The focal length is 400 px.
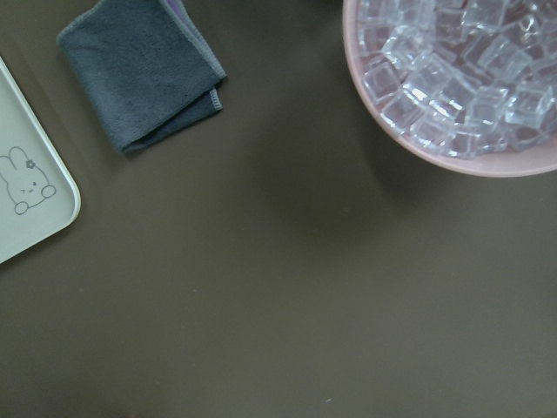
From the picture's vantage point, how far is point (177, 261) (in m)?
0.421

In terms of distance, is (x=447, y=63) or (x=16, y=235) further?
(x=16, y=235)

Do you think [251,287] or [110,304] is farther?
[110,304]

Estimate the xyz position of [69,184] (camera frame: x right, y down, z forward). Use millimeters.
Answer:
(-219, -25, 420)

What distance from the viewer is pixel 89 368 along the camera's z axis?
18.57 inches

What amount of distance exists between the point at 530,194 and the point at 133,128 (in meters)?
0.363

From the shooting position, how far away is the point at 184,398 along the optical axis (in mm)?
457

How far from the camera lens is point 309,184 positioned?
1.245 feet

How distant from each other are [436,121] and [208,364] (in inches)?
13.35

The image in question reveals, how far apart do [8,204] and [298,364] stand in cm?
35.9

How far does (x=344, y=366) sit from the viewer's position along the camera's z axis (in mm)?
413

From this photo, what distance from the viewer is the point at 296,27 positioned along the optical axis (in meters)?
0.352

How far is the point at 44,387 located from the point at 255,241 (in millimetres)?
334

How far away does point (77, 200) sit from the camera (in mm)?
419

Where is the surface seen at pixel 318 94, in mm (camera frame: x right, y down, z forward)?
(35, -101, 360)

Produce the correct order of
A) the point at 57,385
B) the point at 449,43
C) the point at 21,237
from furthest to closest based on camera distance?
the point at 57,385 > the point at 21,237 > the point at 449,43

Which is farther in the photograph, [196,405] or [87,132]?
[196,405]

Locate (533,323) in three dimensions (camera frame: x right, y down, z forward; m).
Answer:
(0.234, 0.107, 0.371)

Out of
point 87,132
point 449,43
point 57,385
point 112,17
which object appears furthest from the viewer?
point 57,385

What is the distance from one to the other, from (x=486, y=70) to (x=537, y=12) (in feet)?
0.171

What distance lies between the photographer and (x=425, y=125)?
274 mm

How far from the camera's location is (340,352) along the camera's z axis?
41.0cm

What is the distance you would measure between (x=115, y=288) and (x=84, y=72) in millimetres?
225
